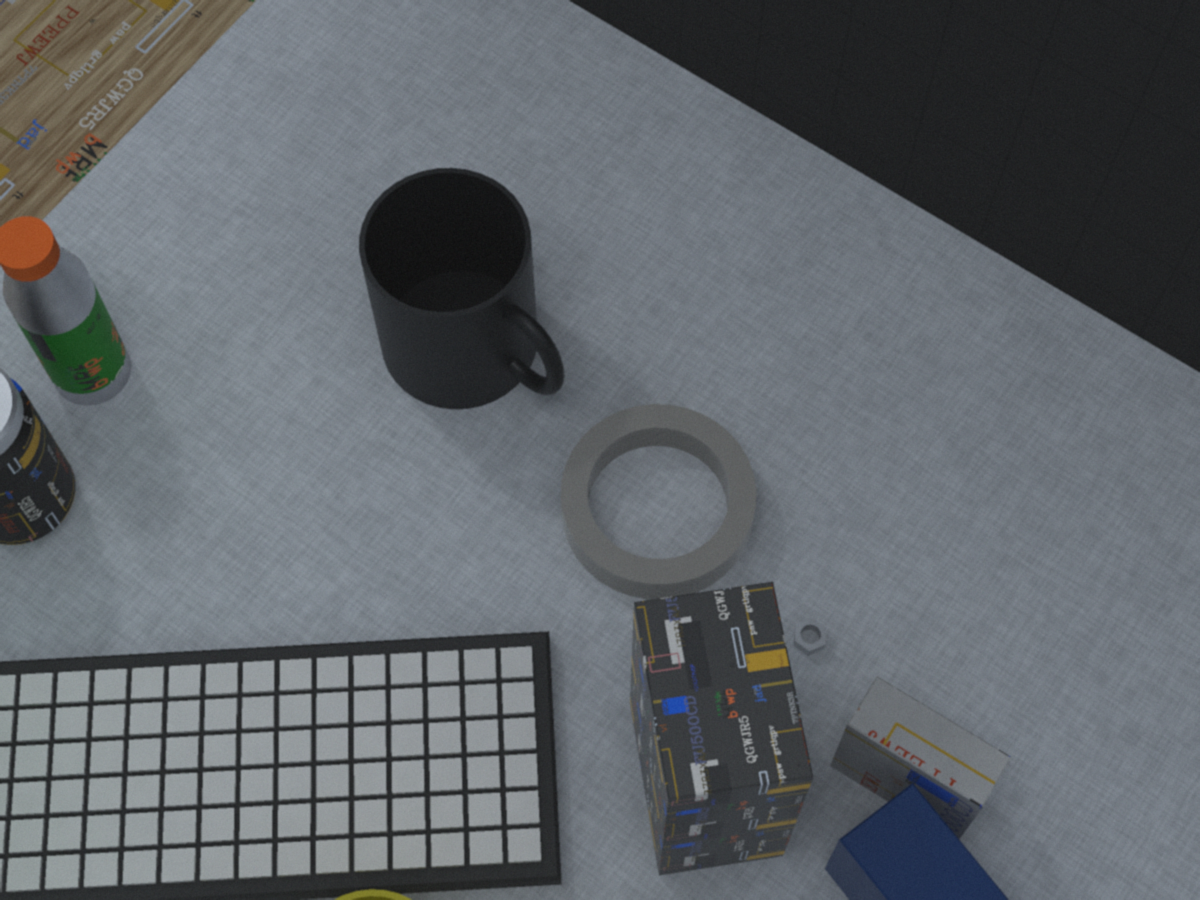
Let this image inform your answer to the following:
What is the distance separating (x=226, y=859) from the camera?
0.951 m

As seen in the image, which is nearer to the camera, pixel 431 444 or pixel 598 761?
pixel 598 761

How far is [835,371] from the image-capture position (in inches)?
42.54

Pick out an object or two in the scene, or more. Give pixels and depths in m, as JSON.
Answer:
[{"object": "keyboard", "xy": [280, 771], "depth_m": 0.969}, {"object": "box", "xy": [717, 727], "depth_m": 0.835}]

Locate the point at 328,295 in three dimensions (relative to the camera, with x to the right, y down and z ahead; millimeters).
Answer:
(-155, -88, 1101)

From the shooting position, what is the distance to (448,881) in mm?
949

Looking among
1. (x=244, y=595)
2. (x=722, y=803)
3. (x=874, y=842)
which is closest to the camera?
(x=722, y=803)

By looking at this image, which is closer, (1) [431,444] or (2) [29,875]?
(2) [29,875]

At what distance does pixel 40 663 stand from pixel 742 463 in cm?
38.2

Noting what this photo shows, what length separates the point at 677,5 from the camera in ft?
3.661

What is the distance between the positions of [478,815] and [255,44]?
502 millimetres

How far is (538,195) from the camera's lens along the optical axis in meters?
1.128

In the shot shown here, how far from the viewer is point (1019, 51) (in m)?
0.959

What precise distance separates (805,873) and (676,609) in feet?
0.624

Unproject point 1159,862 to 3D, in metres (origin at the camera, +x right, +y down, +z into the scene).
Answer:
(0.281, 0.207, 0.966)

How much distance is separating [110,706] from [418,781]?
0.537 feet

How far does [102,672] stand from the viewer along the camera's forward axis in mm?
991

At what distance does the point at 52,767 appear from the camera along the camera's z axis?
3.183 feet
